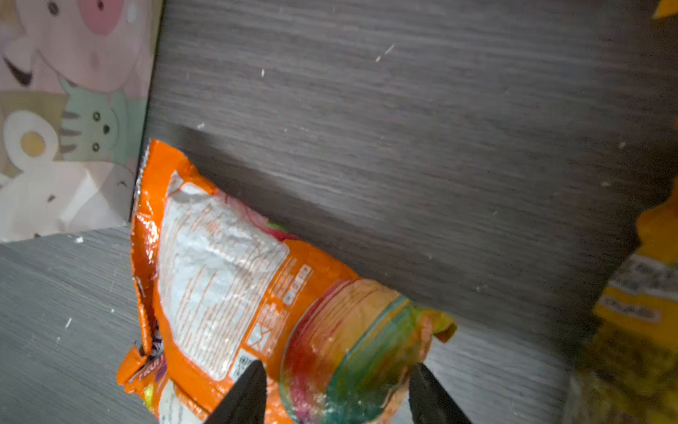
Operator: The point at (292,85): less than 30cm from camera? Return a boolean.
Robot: true
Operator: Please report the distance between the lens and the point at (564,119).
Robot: ~10.7cm
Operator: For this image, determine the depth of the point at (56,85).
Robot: ~10.3cm
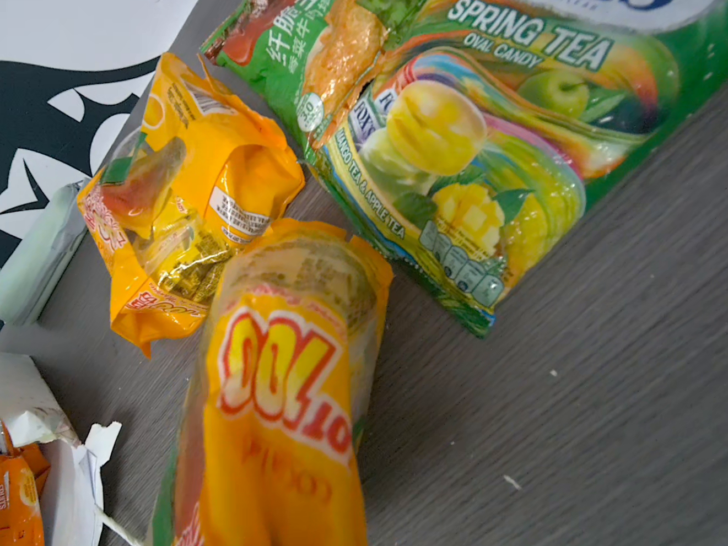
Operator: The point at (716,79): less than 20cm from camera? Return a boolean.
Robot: true
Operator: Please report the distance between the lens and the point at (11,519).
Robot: ~25.0cm
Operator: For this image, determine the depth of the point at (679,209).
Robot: ~15.7cm
